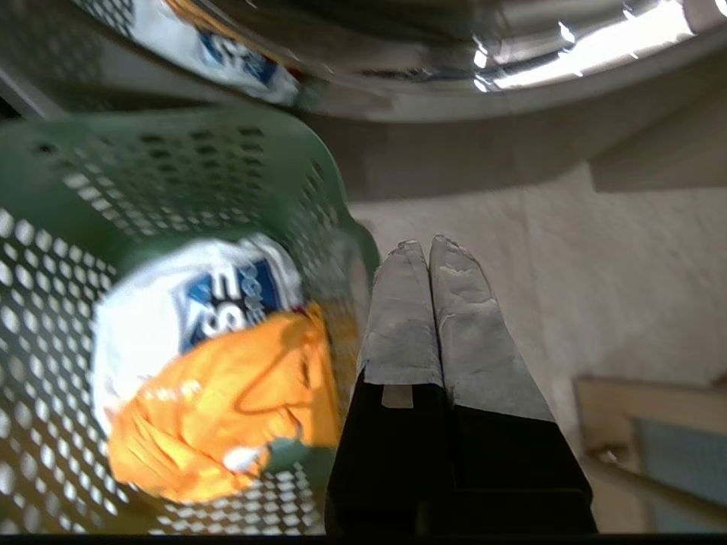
How far from the spot at (322,349) is the spot at (720,445)? Answer in centimeters. A rough figure will do. Just the number. Answer: 46
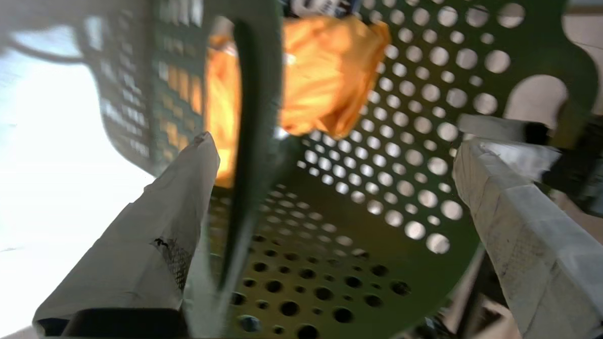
How far from the spot at (357,78) is the spot at (395,81)? Answer in centimeters. A rough figure will do. Just the number. Answer: 4
